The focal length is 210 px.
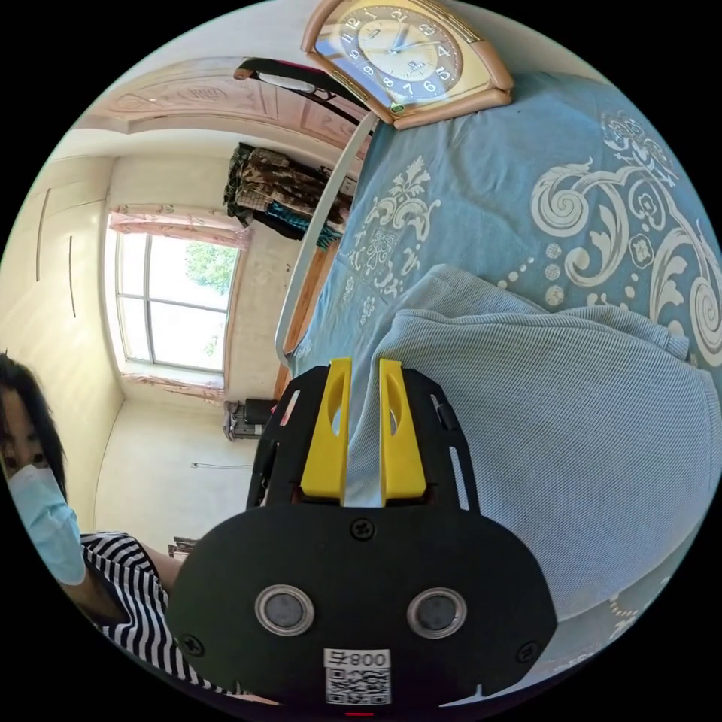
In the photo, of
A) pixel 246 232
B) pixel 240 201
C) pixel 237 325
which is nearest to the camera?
pixel 240 201

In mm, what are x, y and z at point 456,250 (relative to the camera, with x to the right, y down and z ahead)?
(105, -134, 207)

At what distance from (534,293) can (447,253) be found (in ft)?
0.40

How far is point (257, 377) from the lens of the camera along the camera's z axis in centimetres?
347.7

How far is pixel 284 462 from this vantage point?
0.07m

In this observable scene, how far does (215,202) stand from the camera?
1624mm

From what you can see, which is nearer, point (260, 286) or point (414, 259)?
point (414, 259)

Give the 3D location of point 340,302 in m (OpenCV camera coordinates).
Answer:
(-0.056, -0.148, 0.469)

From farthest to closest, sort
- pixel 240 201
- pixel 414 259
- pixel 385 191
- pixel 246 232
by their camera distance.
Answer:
1. pixel 246 232
2. pixel 240 201
3. pixel 385 191
4. pixel 414 259

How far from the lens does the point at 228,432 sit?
3276 mm

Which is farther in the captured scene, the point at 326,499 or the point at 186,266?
the point at 186,266

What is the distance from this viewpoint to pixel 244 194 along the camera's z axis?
1.25 metres

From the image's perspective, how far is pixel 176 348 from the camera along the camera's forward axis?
8.859ft

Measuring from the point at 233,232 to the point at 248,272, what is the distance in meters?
0.57

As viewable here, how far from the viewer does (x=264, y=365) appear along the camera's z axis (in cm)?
335.4

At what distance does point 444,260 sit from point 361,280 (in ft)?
0.68

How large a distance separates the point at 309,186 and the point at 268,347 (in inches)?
95.83

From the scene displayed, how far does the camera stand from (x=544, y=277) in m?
0.12

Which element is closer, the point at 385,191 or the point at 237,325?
the point at 385,191

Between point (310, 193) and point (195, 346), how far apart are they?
2.98m

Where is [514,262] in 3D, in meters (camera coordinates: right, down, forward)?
(0.135, -0.094, 0.148)

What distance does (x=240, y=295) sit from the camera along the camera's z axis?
2.51 meters

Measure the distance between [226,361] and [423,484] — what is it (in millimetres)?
3794
